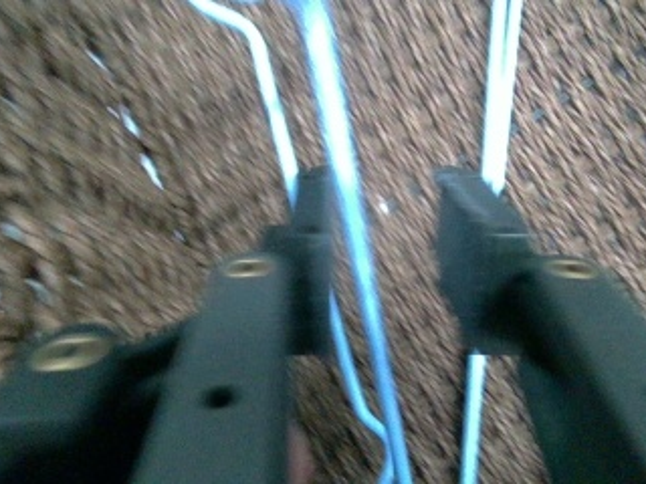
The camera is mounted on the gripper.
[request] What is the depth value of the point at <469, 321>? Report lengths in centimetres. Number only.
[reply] 9.2
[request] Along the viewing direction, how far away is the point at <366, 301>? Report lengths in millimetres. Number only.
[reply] 175
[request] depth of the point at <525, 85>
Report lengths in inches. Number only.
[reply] 6.8
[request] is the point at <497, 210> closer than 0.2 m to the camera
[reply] yes
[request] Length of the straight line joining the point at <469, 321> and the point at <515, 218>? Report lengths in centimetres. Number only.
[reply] 2.4
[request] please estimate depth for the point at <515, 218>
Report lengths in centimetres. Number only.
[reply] 8.8
